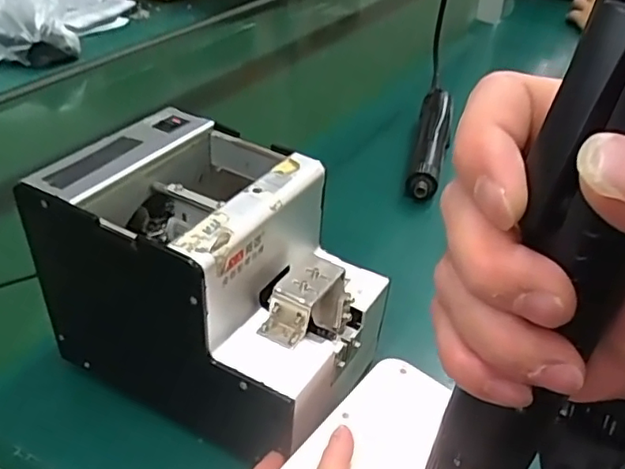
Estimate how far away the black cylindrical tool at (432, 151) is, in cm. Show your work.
Opposite edges: (442, 88), (418, 201)
Real size parallel to the image plane ≈ 13.2 cm
Apparent size = √((442 - 418)² + (201 - 88)²) = 116 px
Focal length ≈ 600 px
Distance = focal length · real size / apparent size = 600 · 13.2 / 116 = 68.3 cm
